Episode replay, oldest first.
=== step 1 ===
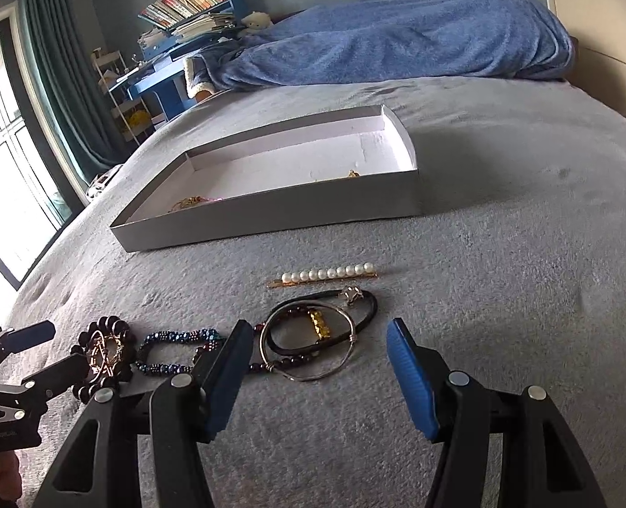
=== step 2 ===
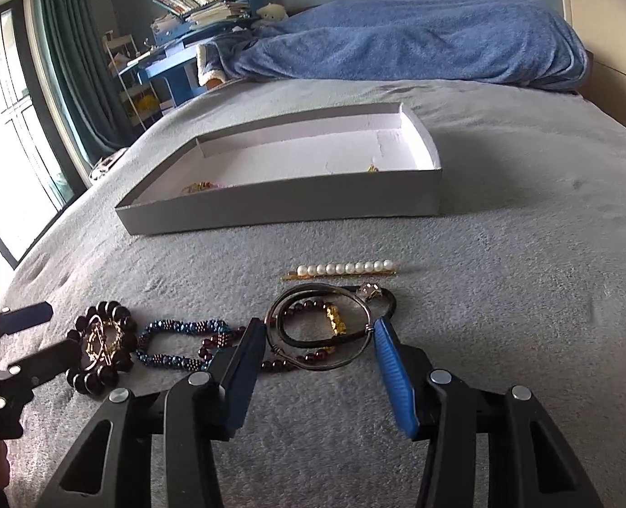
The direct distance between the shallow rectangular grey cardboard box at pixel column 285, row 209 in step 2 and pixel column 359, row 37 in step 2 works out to 84 centimeters.
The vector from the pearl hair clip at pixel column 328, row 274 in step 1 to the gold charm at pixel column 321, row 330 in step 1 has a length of 4 centimeters.
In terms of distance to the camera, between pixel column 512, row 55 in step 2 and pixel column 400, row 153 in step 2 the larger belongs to pixel column 512, row 55 in step 2.
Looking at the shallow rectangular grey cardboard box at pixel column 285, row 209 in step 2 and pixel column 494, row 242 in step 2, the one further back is the shallow rectangular grey cardboard box at pixel column 285, row 209 in step 2.
